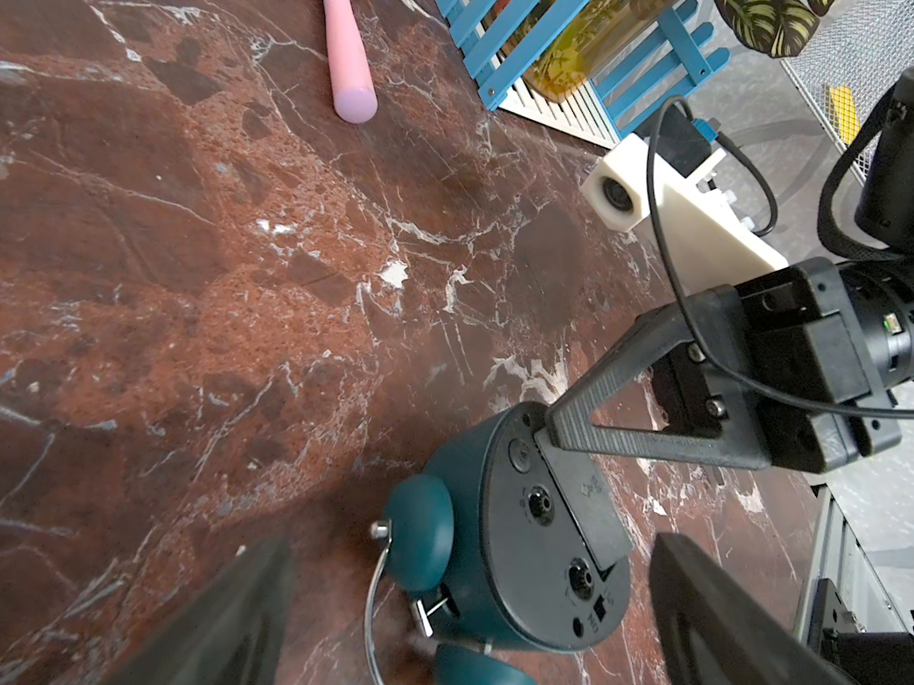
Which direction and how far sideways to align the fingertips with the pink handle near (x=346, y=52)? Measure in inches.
left by 3.0 in
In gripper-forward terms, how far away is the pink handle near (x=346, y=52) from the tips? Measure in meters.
0.248 m
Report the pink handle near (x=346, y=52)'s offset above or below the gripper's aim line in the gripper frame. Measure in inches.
up by 3.7 in
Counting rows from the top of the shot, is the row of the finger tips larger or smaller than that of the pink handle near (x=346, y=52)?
larger
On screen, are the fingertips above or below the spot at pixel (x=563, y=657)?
above
